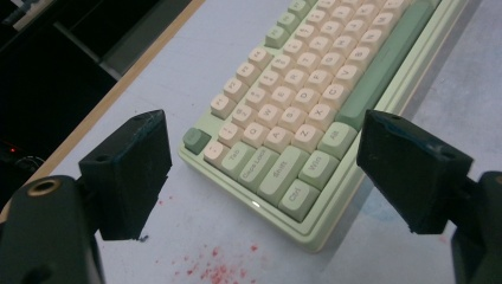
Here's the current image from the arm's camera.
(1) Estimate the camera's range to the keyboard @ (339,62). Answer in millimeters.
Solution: 197 millimeters
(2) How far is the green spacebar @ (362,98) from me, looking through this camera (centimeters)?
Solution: 17.1 centimeters
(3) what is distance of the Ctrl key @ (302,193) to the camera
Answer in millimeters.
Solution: 155 millimeters
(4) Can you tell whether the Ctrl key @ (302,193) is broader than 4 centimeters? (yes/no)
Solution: no
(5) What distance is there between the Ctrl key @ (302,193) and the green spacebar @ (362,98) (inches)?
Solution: 3.0 inches
